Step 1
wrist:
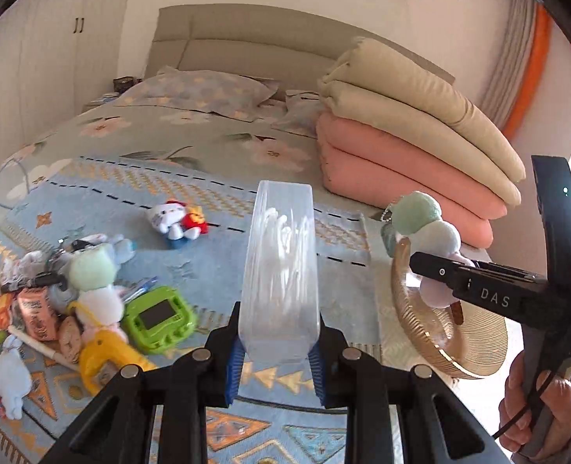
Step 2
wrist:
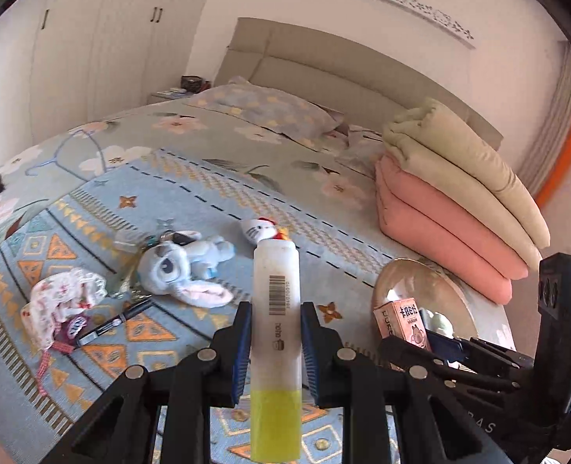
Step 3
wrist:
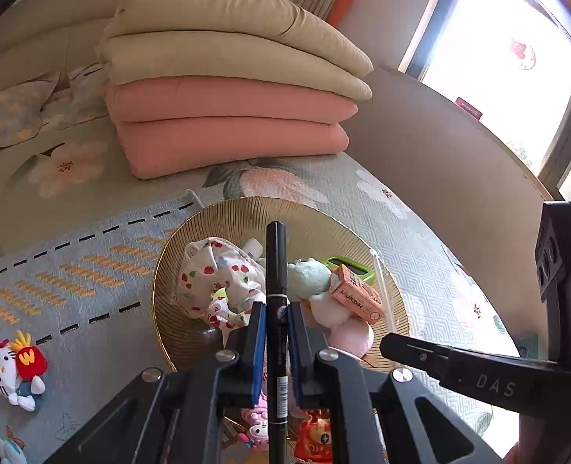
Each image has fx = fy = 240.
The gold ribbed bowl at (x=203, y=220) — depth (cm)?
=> About 24.4 cm
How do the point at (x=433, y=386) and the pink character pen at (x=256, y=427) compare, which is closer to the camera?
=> The pink character pen at (x=256, y=427)
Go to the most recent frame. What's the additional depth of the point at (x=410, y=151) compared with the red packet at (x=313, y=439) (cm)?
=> About 95.0 cm
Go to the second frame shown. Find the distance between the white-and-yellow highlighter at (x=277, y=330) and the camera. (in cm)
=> About 10.9 cm
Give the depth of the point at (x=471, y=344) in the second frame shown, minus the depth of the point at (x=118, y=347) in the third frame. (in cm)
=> -3.4 cm
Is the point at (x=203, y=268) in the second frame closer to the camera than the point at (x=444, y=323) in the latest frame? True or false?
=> True
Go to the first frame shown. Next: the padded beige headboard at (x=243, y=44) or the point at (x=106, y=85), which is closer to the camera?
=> The padded beige headboard at (x=243, y=44)
